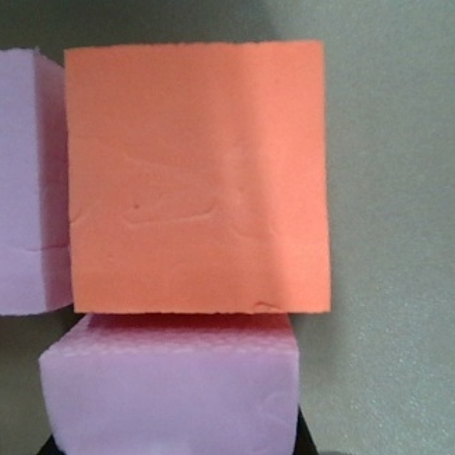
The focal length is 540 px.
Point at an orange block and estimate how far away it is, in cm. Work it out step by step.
Position in the image: (198, 156)
Edges: (194, 45), (201, 312)
Span in pixels = √((201 − 194)² + (312 − 45)²) = 267 px
Real span ≈ 5.9 cm
Distance from the camera = focal length × real span / span in pixels = 540 × 5.9 / 267 = 11.9 cm
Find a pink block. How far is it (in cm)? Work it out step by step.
Position in the image: (173, 409)
Edges: (54, 435), (294, 435)
Span in pixels = 294 − 54 = 240 px
Real span ≈ 5.2 cm
Distance from the camera = focal length × real span / span in pixels = 540 × 5.2 / 240 = 11.7 cm
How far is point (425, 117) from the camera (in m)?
0.17
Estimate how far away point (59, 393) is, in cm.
11.5
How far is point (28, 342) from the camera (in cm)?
18.7
